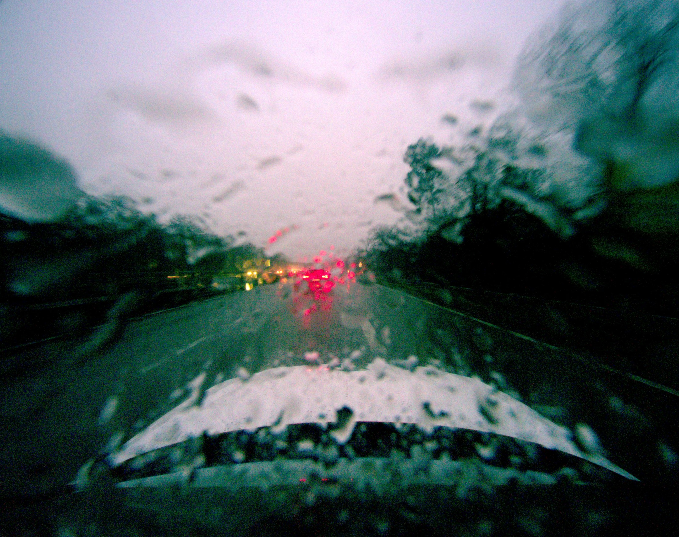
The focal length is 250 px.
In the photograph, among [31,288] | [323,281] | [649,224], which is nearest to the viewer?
[649,224]

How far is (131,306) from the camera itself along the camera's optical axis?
965cm

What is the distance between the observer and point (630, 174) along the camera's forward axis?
203 inches

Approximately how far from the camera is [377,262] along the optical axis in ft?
164

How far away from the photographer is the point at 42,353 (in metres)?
4.85

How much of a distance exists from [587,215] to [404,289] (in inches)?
523

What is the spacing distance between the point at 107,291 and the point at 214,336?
21.9 ft

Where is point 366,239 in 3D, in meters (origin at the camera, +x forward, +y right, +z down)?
(50.21, 4.30, -5.31)

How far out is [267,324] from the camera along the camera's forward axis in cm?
718

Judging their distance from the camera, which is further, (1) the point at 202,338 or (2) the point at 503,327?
(2) the point at 503,327

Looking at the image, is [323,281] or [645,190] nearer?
[645,190]

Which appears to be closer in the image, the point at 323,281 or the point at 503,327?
the point at 503,327

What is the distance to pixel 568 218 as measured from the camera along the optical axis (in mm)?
5750

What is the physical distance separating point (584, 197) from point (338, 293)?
1251cm

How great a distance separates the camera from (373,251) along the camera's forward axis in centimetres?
5038

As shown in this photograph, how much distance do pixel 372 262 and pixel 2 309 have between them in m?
46.2

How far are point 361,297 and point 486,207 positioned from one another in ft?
100

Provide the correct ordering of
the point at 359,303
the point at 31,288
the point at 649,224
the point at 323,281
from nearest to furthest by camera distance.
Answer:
the point at 649,224, the point at 31,288, the point at 323,281, the point at 359,303

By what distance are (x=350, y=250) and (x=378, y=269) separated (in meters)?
6.70

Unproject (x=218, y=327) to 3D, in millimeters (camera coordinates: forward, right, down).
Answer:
(6510, -3234, 1535)

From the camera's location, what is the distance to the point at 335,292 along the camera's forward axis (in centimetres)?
1616

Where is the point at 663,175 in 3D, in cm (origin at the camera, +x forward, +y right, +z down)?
(505, 635, -180)

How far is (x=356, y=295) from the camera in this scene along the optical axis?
5048 centimetres
